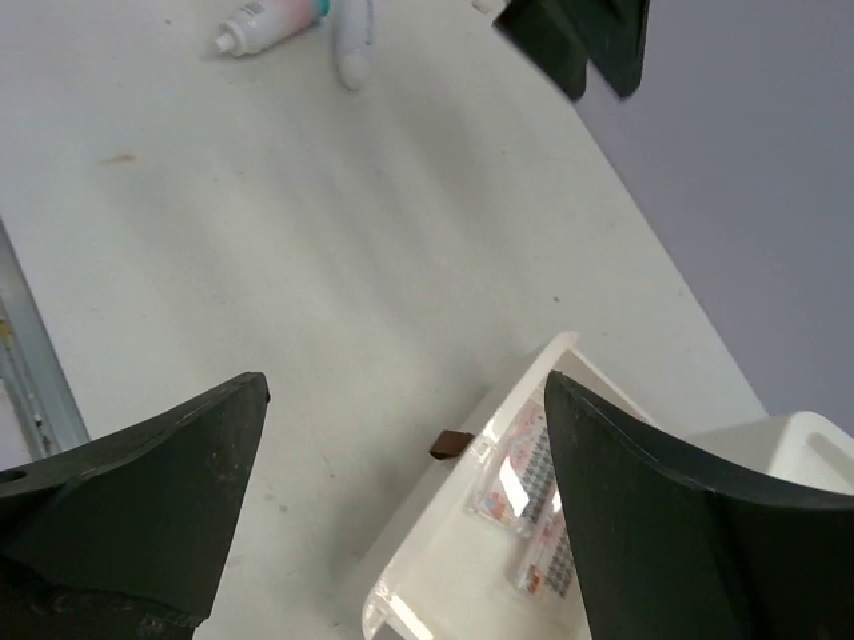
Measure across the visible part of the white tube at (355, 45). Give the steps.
True size ≈ 4.4 cm
Endpoints: (334, 45), (371, 45)
Size in pixels = 371 − 334 = 37 px
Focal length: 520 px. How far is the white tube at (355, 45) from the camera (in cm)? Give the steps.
Distance from the camera = focal length × true size ÷ size in pixels = 520 × 4.4 ÷ 37 = 61.8 cm
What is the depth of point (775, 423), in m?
0.334
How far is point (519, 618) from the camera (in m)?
0.444
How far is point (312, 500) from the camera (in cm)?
44.3
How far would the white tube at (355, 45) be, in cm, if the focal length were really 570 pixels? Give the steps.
Distance from the camera = focal length × true size ÷ size in pixels = 570 × 4.4 ÷ 37 = 67.8 cm
